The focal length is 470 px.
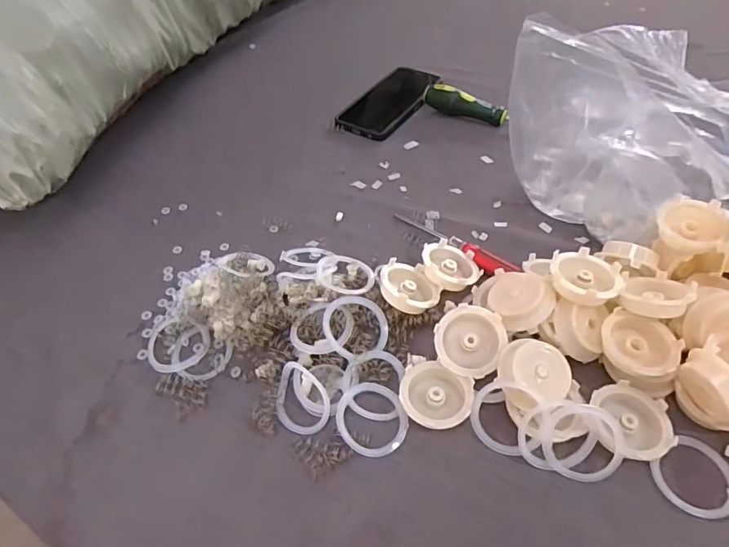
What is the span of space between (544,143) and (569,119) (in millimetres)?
31

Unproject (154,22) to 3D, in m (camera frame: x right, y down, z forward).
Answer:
(-0.267, -0.318, 0.598)

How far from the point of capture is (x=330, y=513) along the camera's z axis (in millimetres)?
318

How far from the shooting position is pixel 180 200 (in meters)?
0.532

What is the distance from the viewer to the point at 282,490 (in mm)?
328

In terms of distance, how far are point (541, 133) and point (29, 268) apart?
0.547m

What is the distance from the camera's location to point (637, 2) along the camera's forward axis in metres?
0.826

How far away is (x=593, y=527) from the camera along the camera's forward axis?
0.985 ft

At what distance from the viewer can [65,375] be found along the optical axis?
0.406m

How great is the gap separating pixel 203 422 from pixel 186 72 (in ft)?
1.880

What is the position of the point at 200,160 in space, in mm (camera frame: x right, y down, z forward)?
(-199, -138, 573)

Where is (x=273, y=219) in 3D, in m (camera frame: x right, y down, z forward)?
(-0.097, -0.057, 0.503)

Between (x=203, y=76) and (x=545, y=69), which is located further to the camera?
(x=203, y=76)

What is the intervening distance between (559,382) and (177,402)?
0.288m

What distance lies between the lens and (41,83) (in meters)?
0.474

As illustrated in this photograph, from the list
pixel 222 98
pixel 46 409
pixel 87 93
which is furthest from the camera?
pixel 222 98

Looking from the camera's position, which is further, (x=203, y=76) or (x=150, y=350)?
(x=203, y=76)

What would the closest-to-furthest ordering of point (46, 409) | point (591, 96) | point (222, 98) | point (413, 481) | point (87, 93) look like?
point (413, 481) < point (46, 409) < point (591, 96) < point (87, 93) < point (222, 98)

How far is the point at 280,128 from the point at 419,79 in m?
0.212

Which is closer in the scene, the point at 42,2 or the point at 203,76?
the point at 42,2

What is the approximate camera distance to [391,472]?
0.330 meters

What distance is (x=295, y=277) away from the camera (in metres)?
0.437

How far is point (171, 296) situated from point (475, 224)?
1.007 feet
